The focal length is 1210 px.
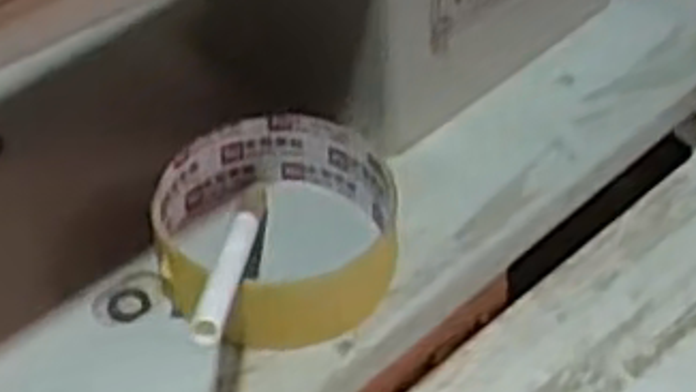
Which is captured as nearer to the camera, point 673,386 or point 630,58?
point 673,386

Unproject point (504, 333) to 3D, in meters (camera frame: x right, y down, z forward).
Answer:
(0.059, 0.052, 0.465)

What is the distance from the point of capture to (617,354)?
45.6cm

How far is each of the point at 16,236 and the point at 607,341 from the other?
0.725ft

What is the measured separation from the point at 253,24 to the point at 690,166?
0.674 feet

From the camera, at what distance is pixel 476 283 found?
0.42 metres

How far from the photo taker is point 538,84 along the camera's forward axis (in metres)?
0.48

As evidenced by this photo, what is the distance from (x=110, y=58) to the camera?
48.2 cm

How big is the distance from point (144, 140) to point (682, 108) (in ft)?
0.70

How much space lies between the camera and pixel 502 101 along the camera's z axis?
474 millimetres

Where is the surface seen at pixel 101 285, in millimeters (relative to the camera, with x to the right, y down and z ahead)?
(-84, 31, 407)

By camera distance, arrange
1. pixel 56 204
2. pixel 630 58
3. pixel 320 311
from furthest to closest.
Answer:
1. pixel 630 58
2. pixel 56 204
3. pixel 320 311

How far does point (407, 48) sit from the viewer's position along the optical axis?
1.392 feet

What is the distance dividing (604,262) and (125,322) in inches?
7.90

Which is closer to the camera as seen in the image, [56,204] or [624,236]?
[56,204]

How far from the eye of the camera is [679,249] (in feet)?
1.62

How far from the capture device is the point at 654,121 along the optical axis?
471 millimetres

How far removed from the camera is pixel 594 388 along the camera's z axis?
17.48 inches

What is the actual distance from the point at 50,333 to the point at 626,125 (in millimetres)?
226

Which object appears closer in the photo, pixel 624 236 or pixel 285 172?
pixel 285 172

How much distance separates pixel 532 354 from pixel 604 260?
0.06 meters

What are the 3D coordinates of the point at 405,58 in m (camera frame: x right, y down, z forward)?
(0.020, -0.048, 0.427)

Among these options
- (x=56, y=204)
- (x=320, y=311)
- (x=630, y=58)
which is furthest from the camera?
(x=630, y=58)
